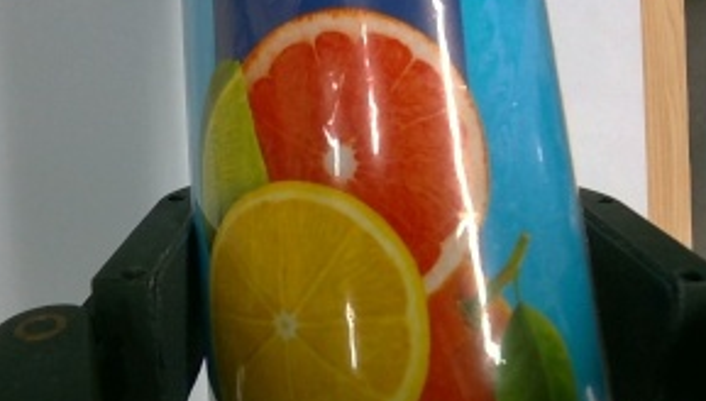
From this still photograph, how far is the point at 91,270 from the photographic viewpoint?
0.20 meters

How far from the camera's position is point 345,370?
7.0cm

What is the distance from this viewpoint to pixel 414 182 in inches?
2.79

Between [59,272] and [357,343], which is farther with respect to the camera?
[59,272]

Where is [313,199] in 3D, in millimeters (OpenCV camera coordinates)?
(-5, 0, 72)

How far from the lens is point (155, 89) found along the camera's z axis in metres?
0.21

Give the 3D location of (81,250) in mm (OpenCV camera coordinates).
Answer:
(-103, 19, 199)

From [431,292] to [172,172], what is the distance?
0.17 metres

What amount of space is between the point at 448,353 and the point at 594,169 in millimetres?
321

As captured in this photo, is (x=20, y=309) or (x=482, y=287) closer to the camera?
(x=482, y=287)

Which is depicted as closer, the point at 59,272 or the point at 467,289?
the point at 467,289

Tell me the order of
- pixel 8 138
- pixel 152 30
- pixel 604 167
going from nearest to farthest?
pixel 8 138 → pixel 152 30 → pixel 604 167

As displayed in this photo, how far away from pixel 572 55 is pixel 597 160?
7.1 centimetres

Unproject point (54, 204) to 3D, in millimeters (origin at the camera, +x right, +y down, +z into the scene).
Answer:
(-111, 1, 194)

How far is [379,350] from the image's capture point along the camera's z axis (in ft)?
0.23

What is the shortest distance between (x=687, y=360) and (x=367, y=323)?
0.04 m

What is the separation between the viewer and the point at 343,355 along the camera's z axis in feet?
0.23

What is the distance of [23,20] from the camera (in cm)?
18.6

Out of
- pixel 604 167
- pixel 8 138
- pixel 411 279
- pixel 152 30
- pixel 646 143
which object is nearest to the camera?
pixel 411 279

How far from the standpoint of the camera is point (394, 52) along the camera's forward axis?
0.237ft

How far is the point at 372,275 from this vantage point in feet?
0.23

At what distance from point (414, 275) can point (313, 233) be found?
1.4 cm

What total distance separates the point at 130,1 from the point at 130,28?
11mm
